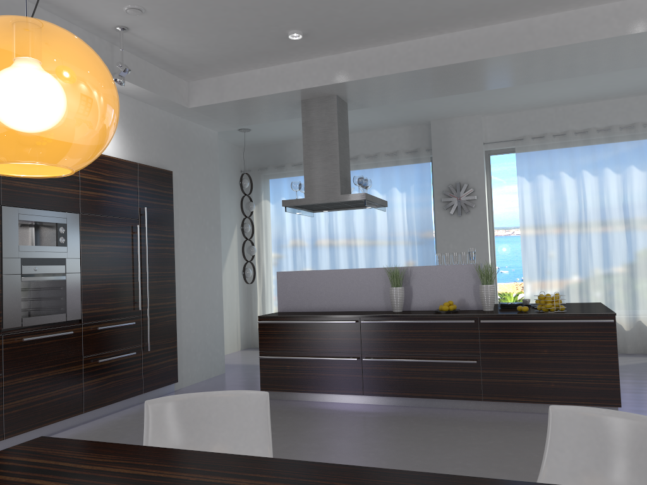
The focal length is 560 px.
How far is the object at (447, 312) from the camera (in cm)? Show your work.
Edge pixels: (434, 311), (458, 312)
True size: about 22.9 cm
Size in the image = sqrt((458 - 434)^2 + (312 - 311)^2) = 24 px
Distance from the camera = focal length * true size / size in the image = 560 * 22.9 / 24 = 534.3 cm
